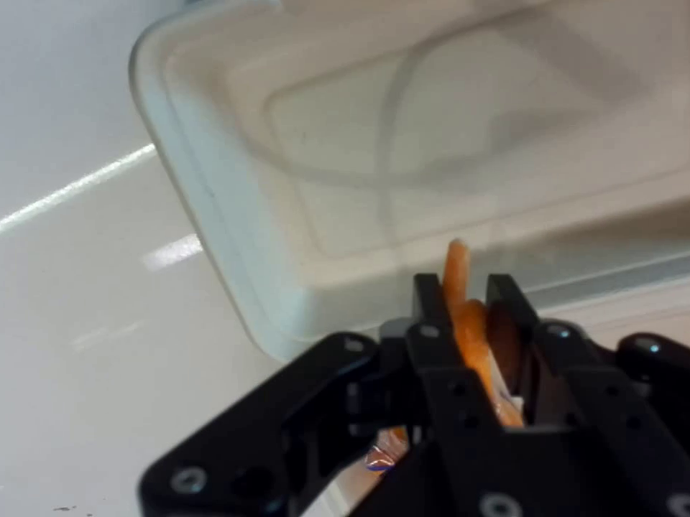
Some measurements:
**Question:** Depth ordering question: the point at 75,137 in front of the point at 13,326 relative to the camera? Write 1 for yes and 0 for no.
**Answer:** 1

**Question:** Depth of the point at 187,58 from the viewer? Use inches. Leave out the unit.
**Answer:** 7.7

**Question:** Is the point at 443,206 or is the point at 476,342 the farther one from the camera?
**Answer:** point at 443,206

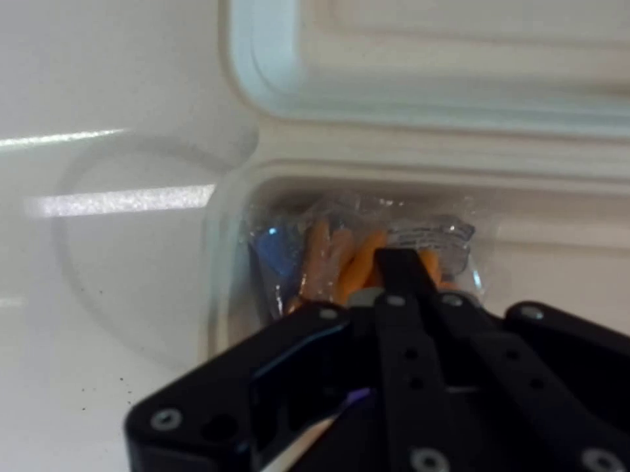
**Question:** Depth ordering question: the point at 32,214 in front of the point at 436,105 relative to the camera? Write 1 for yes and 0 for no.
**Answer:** 0

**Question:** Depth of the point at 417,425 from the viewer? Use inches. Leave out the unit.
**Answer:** 3.0

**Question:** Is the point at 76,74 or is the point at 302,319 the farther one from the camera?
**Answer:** point at 76,74

